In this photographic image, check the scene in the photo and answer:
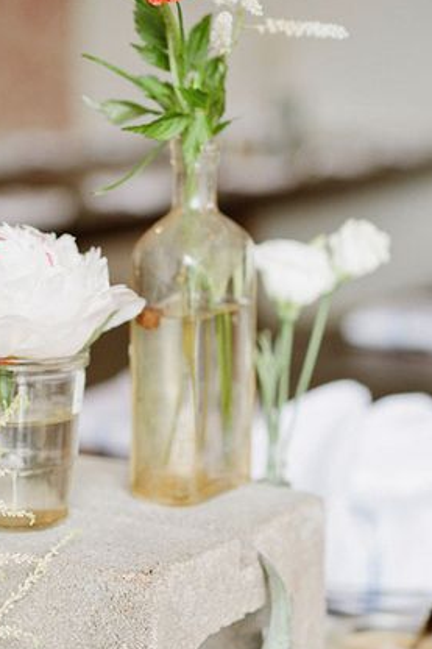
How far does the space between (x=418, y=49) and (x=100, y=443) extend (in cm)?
590

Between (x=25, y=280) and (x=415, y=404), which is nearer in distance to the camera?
(x=25, y=280)

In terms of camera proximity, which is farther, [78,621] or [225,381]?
[225,381]

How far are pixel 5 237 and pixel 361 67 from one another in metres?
7.07

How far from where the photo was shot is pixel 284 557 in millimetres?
1056

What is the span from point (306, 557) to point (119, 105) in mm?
347

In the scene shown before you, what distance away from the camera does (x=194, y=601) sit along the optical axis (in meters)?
0.94

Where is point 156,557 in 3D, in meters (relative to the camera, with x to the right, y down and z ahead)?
(-0.04, 0.15, 0.94)

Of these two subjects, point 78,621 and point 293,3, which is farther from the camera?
point 293,3

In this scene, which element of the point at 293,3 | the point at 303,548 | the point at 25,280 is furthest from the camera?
the point at 293,3

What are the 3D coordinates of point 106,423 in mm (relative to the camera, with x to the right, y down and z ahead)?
(-153, 139, 2118)

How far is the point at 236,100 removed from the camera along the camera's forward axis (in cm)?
785

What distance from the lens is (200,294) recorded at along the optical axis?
1.08 metres

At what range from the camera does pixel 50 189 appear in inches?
188

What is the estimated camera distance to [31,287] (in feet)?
2.95

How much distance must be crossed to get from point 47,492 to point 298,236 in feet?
17.0

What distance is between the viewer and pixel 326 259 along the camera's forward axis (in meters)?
1.26

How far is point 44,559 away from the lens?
3.04 feet

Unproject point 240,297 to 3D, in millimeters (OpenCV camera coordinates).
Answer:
(18, -19, 1095)

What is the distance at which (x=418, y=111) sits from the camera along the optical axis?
25.2 ft

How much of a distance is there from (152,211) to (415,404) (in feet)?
9.11

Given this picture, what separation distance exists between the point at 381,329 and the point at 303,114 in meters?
3.02

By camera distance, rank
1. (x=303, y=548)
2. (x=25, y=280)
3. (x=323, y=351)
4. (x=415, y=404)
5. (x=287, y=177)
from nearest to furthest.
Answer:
(x=25, y=280) → (x=303, y=548) → (x=415, y=404) → (x=323, y=351) → (x=287, y=177)
